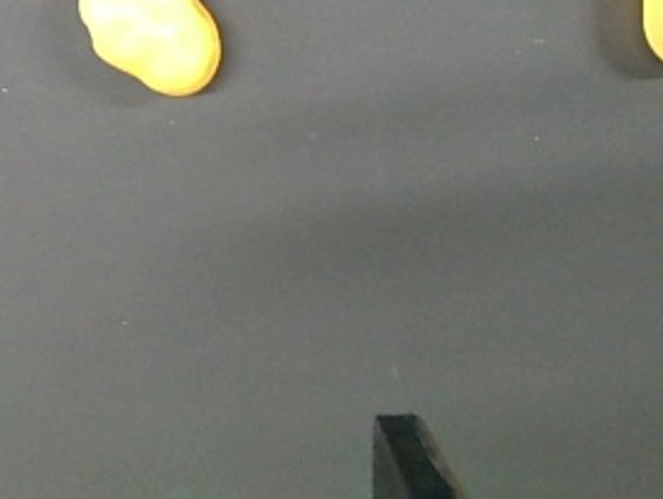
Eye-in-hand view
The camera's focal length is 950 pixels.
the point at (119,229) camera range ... 63.9 centimetres
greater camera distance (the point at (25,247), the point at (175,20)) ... the point at (25,247)
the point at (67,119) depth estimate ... 60.4 centimetres
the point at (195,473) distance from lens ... 72.0 centimetres
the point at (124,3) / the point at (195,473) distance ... 35.9 centimetres
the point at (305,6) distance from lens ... 59.7 centimetres
